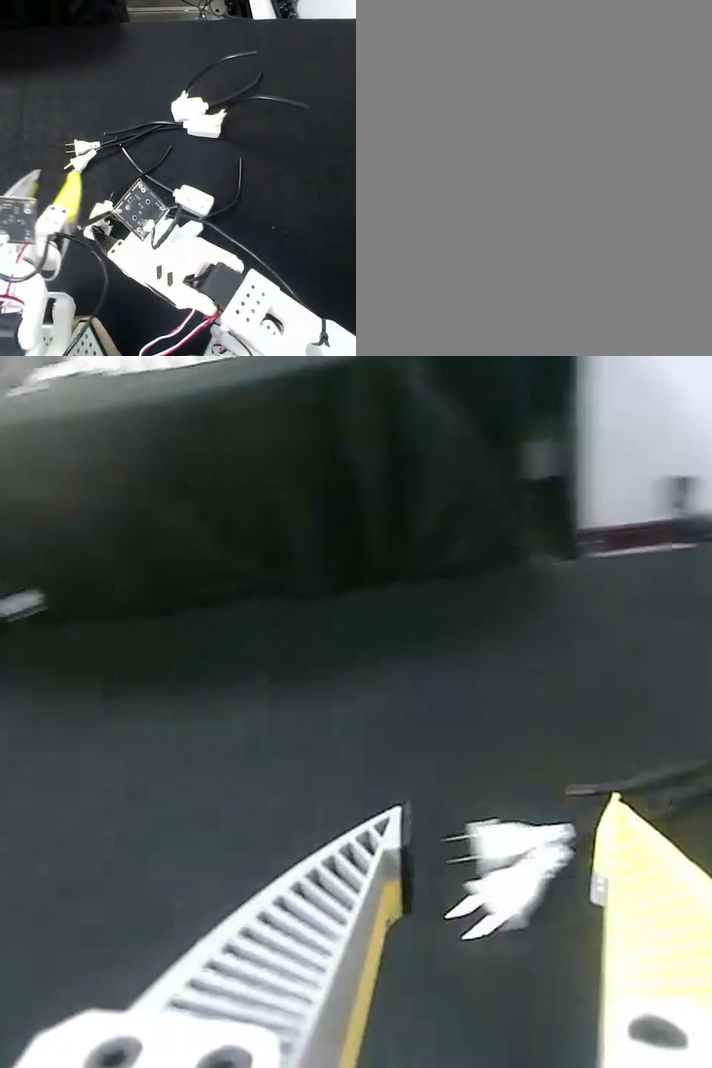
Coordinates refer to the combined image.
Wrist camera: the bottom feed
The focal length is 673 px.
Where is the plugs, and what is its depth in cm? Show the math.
Position in the image: (511, 868)
Endpoints: (507, 930), (513, 822)
Size in pixels = √((513 - 507)² + (930 - 822)²) = 108 px
Actual size ≈ 4.9 cm
Distance = focal length · actual size / size in pixels = 673 · 4.9 / 108 = 30.5 cm
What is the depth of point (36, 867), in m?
0.33
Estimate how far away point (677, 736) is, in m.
0.36
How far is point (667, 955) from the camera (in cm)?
8.9
